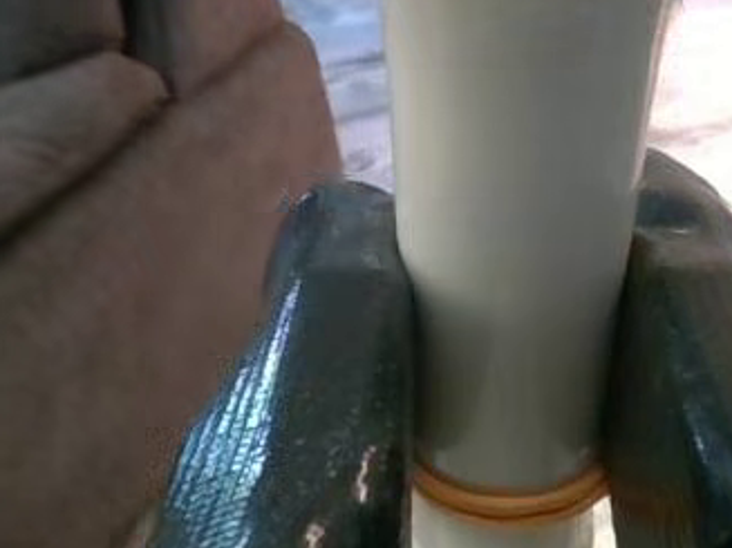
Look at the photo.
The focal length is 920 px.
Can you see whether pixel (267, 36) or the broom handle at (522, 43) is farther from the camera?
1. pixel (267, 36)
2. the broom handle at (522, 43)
1
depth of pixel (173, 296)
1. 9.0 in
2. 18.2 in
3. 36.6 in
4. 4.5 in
3
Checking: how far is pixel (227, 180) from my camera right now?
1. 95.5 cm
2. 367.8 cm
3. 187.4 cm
1
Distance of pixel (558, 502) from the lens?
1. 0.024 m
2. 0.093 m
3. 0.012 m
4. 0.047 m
2
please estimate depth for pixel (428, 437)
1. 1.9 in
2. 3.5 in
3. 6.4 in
2
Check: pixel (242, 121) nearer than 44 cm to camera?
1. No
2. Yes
1
